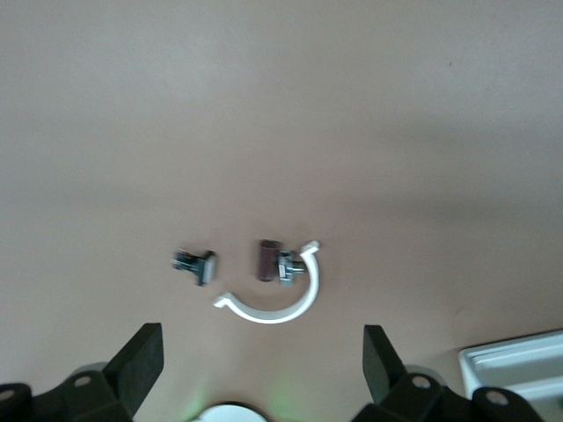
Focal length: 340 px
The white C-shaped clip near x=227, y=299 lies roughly 41.6 centimeters from the fingertips.
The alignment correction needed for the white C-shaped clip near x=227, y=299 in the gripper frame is 8.5 centimeters left and 11.3 centimeters down.
